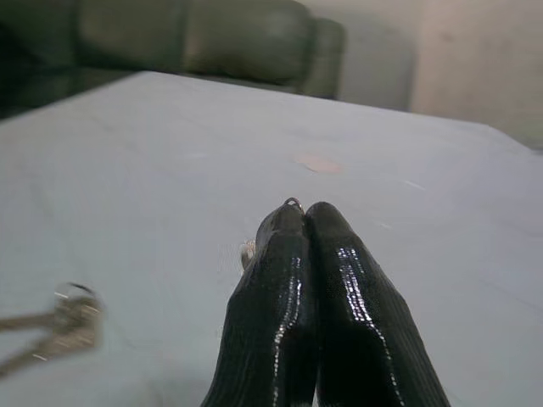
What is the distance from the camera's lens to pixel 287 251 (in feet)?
0.227

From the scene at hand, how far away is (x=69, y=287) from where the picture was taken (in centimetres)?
19.7

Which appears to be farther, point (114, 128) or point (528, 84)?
point (528, 84)

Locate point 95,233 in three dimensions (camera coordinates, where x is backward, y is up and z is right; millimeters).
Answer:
(-246, -24, -125)

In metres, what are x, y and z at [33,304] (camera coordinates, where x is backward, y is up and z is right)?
(-0.183, -0.056, -0.126)

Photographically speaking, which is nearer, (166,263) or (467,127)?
(166,263)

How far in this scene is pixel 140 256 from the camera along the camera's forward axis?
0.228 meters

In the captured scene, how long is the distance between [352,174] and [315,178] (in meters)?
0.051

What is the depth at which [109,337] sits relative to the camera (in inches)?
6.73

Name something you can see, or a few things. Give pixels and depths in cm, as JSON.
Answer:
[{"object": "keys", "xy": [58, 326], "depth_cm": 17.3}]

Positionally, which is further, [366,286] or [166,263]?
[166,263]

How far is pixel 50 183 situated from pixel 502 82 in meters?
1.058

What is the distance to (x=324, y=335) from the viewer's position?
0.208 ft

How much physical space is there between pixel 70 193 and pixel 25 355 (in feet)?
0.528

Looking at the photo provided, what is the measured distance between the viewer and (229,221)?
0.913ft

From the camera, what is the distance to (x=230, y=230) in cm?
26.7

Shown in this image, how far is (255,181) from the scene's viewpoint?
350 mm

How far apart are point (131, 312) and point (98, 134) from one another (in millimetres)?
301
